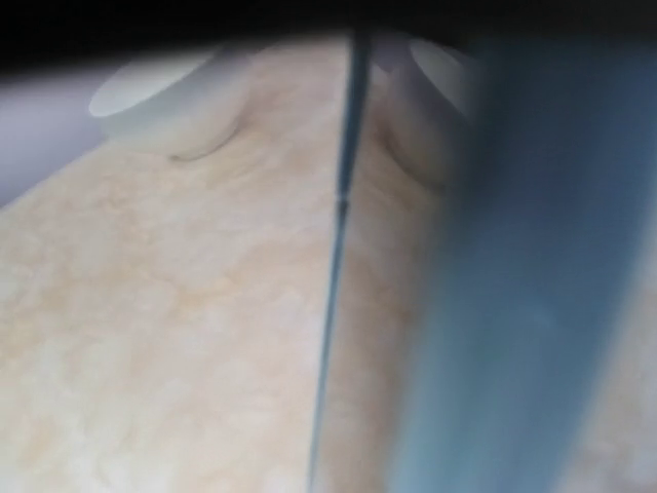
### At what distance from the camera does the surface at (241, 119) appear in millimeters? Answer in JSON.
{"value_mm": 381}

### What's the as-the-crow-flies distance from the surface at (45, 186) to the surface at (273, 175) in millimeters? Answer in JSON.
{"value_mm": 278}

### Work out how far the surface at (220, 164) is from the camera's viewpoint. (Unit: millimeters) Answer in JSON.
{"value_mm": 342}

### Find the distance between the surface at (45, 186) and the camera. (Unit: millimeters) Answer in JSON.
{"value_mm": 458}

### In terms of depth, which comes first from the camera: the surface at (158, 114) or the surface at (15, 430)? Answer in JSON.
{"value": "surface at (15, 430)"}

### Give the 3D distance separating the surface at (158, 114) and the surface at (241, 119). (Unit: millimeters) Answer in JSON.
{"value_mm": 84}

